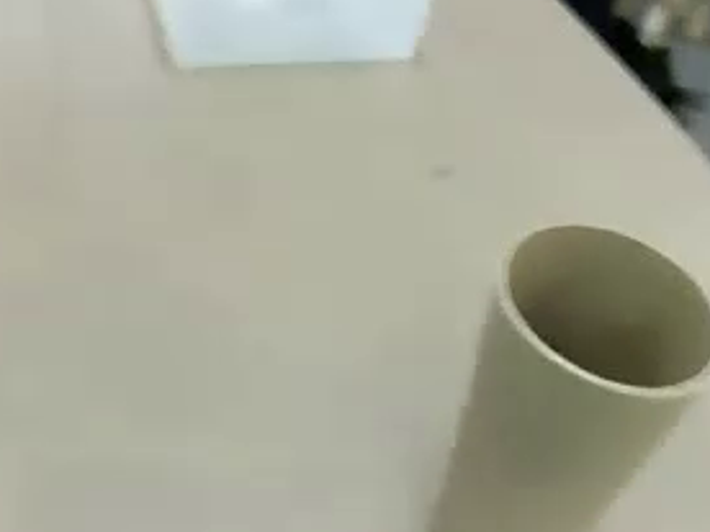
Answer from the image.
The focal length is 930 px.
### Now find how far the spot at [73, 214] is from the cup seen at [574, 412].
My estimate is 35.6 centimetres.

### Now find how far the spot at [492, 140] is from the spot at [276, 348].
My estimate is 27.1 centimetres.

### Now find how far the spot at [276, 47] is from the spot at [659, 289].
My estimate is 43.2 centimetres.

